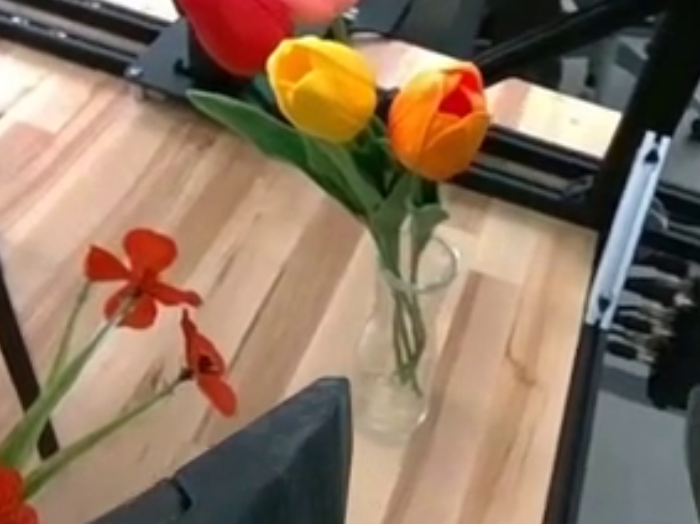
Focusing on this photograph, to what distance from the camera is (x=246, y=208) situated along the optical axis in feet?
2.124

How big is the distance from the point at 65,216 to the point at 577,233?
0.405 meters

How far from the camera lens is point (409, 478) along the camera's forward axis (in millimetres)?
503

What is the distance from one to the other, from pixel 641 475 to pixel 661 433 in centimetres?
12.0

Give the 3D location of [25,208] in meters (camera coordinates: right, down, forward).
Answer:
(-0.235, -0.038, 0.625)

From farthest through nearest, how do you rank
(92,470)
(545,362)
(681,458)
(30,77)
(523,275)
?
(681,458) → (30,77) → (523,275) → (545,362) → (92,470)

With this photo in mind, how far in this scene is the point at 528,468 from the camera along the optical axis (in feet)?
1.686

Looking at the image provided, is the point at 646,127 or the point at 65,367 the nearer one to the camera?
the point at 65,367

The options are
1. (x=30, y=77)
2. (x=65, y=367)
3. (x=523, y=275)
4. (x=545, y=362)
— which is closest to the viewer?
(x=65, y=367)

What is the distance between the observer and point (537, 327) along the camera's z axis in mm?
595

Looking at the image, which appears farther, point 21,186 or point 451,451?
point 21,186

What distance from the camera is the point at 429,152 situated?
0.260 metres

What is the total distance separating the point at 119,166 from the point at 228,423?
0.830ft

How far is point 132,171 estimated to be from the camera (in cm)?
66.2

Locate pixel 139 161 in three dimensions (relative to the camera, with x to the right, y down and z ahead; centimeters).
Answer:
(-16.5, -8.0, 67.2)

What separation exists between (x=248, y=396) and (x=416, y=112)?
1.049 feet

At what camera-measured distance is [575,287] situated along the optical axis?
2.059 ft

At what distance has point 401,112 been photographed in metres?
0.264

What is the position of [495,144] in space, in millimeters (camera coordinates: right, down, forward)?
(133, -106, 715)

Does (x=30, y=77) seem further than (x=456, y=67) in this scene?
Yes

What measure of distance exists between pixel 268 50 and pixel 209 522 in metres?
0.253

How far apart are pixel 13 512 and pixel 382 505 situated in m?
0.315

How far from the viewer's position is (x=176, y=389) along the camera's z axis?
0.531m
